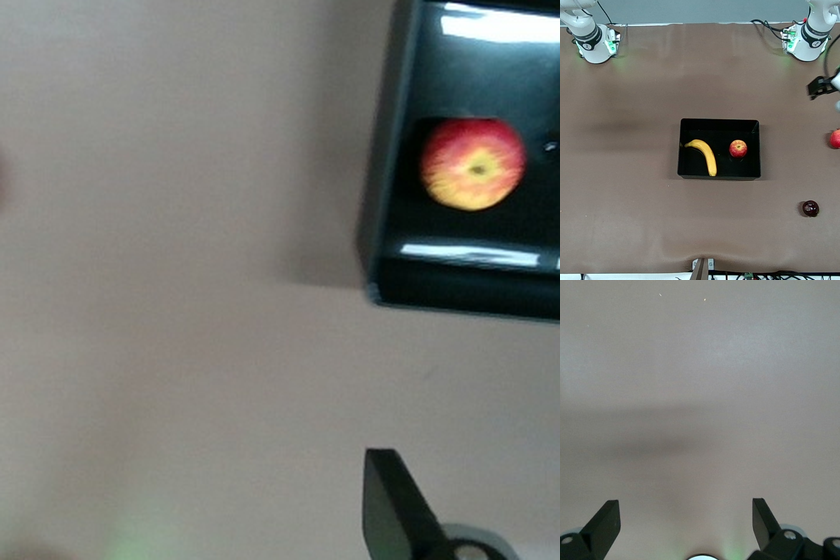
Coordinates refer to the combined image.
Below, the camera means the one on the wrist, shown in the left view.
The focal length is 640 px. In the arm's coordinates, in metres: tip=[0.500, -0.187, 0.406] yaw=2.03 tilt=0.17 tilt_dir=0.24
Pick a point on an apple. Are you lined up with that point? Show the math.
Apple: at (473, 165)
Going straight down, the gripper lands at: (219, 193)
Error right in the picture ≈ 0.195 m
Error up in the picture ≈ 0.031 m
Picture right, in the arm's axes = (cos(yaw), sin(yaw)) = (cos(2.03), sin(2.03)) = (-0.443, 0.896)
Picture up, in the arm's axes = (-sin(yaw), cos(yaw)) = (-0.896, -0.443)
Move = error right × picture right + error up × picture up = 0.195 × (-0.443, 0.896) + 0.031 × (-0.896, -0.443) = (-0.114, 0.161) m
Goal = tip + move = (0.500, -0.187) + (-0.114, 0.161) = (0.386, -0.026) m
Length of the move = √((-0.114)² + 0.161²) = 0.197 m
Lined up (within 0.02 m)? 0.197 ≥ 0.02, so no
